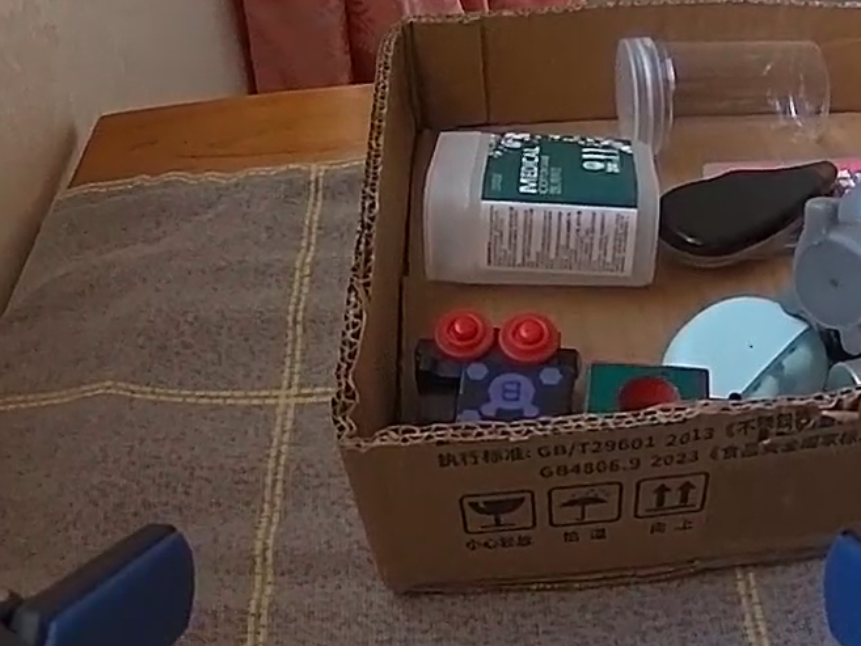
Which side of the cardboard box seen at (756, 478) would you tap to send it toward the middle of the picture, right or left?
right
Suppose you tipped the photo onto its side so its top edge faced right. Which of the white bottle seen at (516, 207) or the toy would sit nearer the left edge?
the toy
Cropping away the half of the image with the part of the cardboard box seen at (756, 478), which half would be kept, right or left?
left
